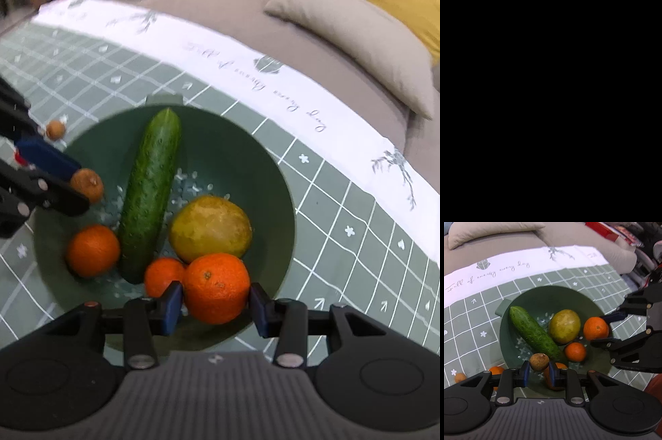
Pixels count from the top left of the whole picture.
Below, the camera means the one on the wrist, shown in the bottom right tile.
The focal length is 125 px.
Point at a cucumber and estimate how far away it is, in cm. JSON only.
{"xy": [535, 334], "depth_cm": 19.8}
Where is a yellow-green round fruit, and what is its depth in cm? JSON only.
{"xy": [564, 325], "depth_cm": 22.0}
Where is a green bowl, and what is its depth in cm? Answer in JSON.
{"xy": [588, 302], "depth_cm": 23.1}
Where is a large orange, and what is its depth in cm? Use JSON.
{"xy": [595, 328], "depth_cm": 19.0}
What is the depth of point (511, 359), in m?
0.18
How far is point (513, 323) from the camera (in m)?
0.19
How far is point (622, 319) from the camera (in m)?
0.17
